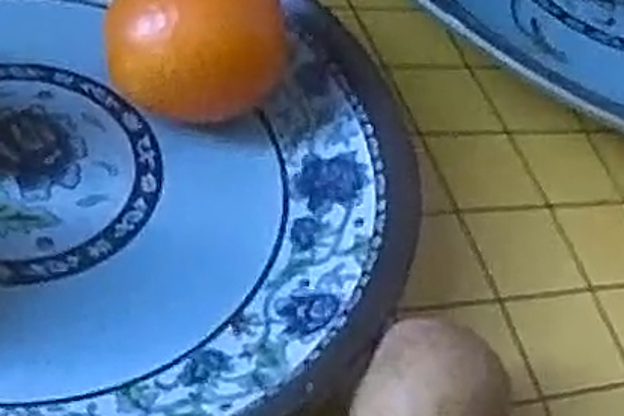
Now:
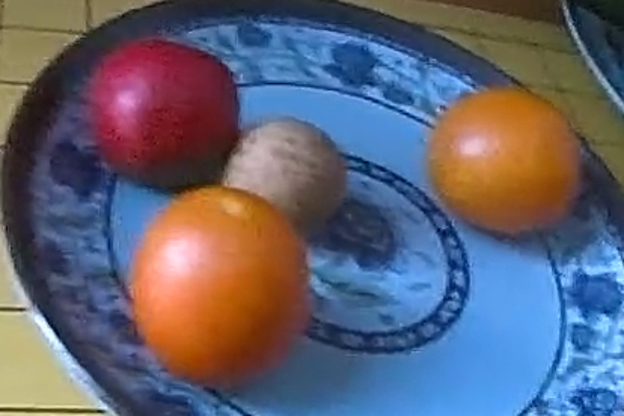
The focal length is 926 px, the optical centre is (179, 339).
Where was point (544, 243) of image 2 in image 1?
[268, 128]
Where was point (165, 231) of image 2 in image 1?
out of view
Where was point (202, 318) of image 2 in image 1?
out of view
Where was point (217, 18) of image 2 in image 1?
out of view
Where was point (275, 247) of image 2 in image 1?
out of view
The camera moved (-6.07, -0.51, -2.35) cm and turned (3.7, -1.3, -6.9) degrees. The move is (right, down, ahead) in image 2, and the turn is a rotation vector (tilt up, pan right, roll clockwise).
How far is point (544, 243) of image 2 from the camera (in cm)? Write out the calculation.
In image 1: (268, 128)
Lens distortion: too large to triangulate
Estimated depth ≈ 20.9 cm
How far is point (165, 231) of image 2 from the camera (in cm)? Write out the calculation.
In image 1: out of view, so can't triangulate
Estimated depth ≈ 15.1 cm
